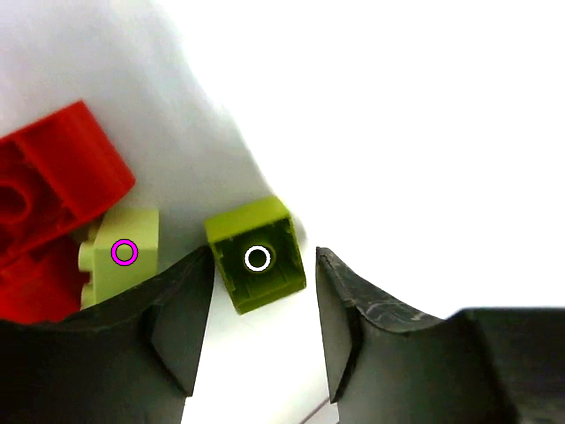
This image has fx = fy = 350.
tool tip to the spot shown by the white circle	0.006 m
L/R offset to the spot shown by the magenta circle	0.043 m to the left
